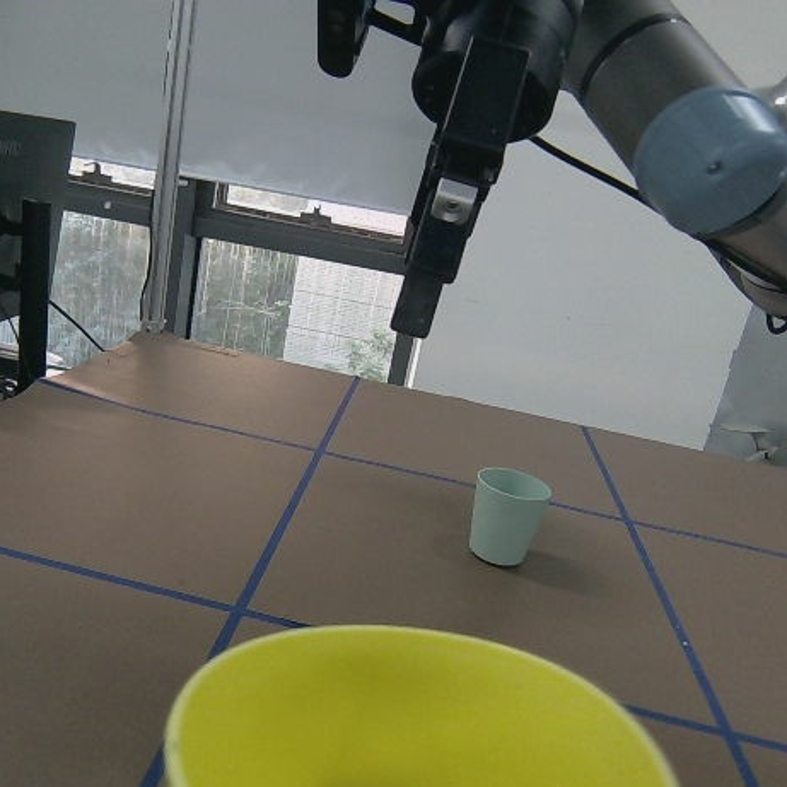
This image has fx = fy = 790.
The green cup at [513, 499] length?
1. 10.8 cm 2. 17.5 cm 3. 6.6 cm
1.
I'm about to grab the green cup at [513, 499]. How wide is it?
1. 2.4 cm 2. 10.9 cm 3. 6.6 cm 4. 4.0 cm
3.
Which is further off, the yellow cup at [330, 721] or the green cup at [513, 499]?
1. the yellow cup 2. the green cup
2.
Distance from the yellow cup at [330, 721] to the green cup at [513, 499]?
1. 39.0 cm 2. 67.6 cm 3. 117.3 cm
2.
